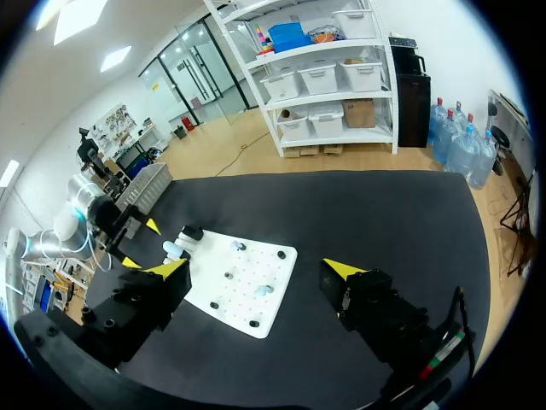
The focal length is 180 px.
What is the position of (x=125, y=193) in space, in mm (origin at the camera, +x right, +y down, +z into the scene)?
(-630, -26, 664)

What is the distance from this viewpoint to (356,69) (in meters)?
0.861

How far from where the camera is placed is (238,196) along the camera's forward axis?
17.51 inches

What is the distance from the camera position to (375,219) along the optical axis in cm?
26.2

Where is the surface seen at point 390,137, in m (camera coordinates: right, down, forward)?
(1.096, -0.523, 1.192)

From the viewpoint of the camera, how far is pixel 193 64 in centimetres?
290.2

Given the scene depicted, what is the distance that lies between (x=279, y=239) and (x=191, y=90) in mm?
4412

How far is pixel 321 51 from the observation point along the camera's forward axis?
1.207m

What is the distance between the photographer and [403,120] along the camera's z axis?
1063mm

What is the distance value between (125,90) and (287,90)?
436.6 centimetres

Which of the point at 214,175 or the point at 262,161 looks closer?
the point at 262,161

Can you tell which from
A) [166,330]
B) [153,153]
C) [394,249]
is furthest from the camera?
[153,153]

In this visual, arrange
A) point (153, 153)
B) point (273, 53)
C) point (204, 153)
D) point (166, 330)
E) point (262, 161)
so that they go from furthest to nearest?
point (153, 153)
point (204, 153)
point (262, 161)
point (273, 53)
point (166, 330)

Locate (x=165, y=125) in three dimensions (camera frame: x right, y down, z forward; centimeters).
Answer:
(-266.9, -206.0, 421.5)

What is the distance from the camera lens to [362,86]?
958 mm

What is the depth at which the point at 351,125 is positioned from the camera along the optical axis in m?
1.409

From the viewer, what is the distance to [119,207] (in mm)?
635

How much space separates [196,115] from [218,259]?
179.40 inches

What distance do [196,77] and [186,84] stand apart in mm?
376

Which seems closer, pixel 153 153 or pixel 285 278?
pixel 285 278

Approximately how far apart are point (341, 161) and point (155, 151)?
4176mm

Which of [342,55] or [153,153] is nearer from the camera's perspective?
[342,55]

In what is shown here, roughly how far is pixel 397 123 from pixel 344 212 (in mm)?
1379
